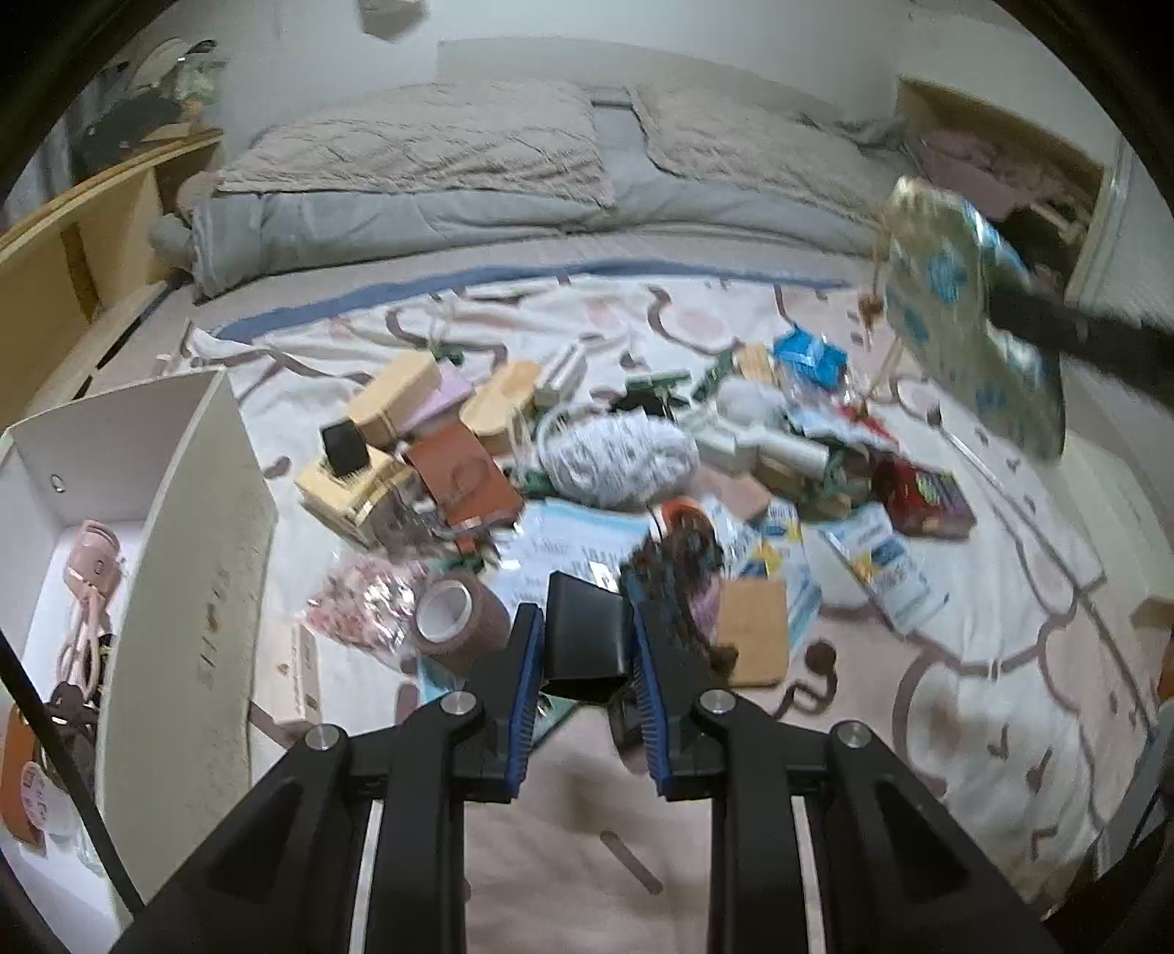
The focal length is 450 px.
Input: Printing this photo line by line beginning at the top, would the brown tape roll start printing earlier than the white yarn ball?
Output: no
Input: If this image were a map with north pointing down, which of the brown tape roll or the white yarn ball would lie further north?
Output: the brown tape roll
